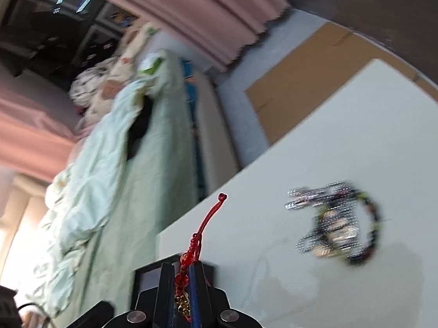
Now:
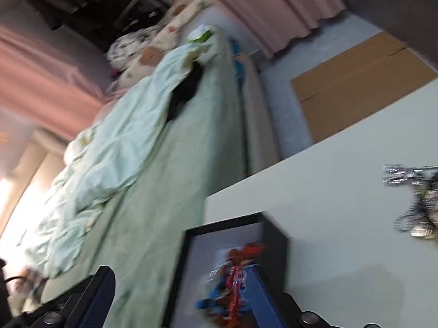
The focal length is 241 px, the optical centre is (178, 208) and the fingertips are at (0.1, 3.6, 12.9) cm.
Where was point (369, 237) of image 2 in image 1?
[277, 258]
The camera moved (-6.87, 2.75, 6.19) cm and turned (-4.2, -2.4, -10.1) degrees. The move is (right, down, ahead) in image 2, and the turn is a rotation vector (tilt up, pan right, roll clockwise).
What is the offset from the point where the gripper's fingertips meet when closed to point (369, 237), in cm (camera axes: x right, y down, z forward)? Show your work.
In image 1: (277, 258)
Lens distortion: too large to triangulate
Depth ≈ 15.9 cm
Right of the camera ≈ 16.5 cm
Down from the camera ≈ 2.4 cm
From the fingertips = (right, down, depth) - fingertips = (16.5, 2.4, 15.9) - (0.1, 3.6, 12.9) = (16.4, -1.2, 3.0) cm
If I closed now, would that point be between the fingertips? no
